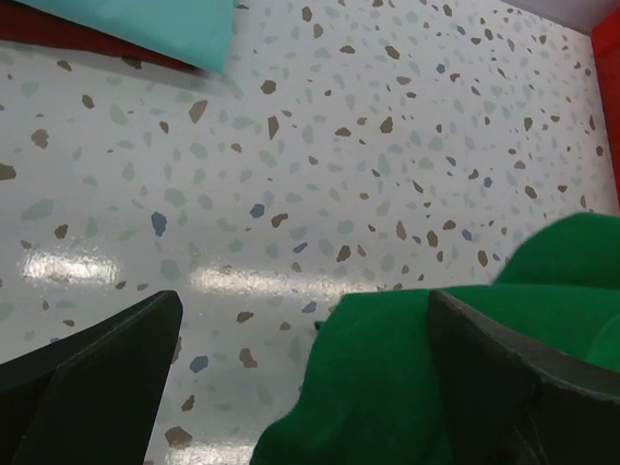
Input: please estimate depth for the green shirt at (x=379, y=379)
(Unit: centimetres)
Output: The depth is 13.7 centimetres.
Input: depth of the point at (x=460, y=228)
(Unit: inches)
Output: About 19.1 inches.
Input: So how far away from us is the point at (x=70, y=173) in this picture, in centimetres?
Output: Estimated at 35.7 centimetres.
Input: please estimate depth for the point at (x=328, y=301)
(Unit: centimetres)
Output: The camera is 40.8 centimetres from the point at (x=328, y=301).
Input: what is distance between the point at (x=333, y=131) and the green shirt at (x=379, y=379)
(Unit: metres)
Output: Roughly 0.354 metres in a straight line.
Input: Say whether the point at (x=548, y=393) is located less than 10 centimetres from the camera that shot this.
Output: Yes.
